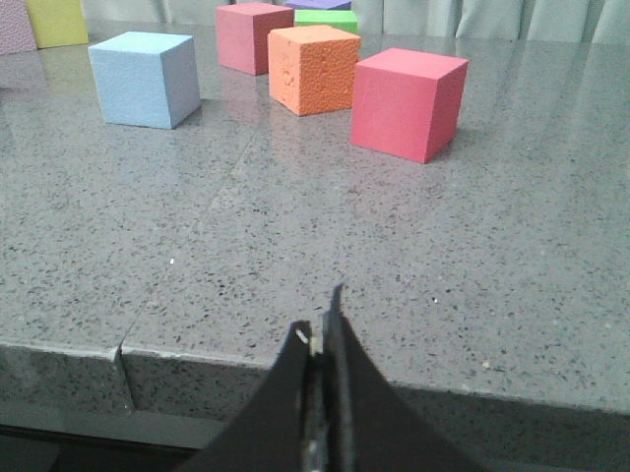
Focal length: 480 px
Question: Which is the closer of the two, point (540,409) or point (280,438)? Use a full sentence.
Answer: Out of point (540,409) and point (280,438), closest to the camera is point (280,438).

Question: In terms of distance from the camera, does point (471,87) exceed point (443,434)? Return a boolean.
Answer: True

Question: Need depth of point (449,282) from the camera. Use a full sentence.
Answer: The photo places point (449,282) at a depth of 9.2 inches.

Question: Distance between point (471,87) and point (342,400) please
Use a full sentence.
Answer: The distance separating point (471,87) and point (342,400) is roughly 19.0 inches.

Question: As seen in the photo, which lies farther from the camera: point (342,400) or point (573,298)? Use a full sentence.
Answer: Between point (573,298) and point (342,400), the one that lies farther from the camera is point (573,298).

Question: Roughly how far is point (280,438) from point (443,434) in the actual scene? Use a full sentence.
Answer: The distance from point (280,438) to point (443,434) is 5.8 inches.

